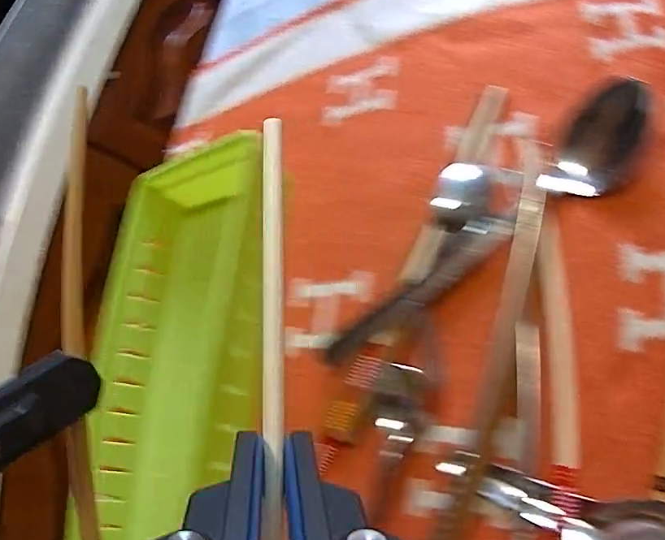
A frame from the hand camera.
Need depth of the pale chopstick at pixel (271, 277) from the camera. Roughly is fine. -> Approx. 14 cm
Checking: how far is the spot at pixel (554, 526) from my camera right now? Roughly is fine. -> Approx. 16 cm
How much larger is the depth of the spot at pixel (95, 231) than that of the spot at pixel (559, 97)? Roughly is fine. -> Approx. 24 cm
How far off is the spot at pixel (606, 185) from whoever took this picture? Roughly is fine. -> Approx. 19 cm
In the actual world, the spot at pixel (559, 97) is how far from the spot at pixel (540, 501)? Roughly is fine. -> Approx. 19 cm
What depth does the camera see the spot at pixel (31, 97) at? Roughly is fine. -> Approx. 45 cm
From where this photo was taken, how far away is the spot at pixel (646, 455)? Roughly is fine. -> Approx. 15 cm
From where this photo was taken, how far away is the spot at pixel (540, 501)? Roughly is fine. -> Approx. 17 cm
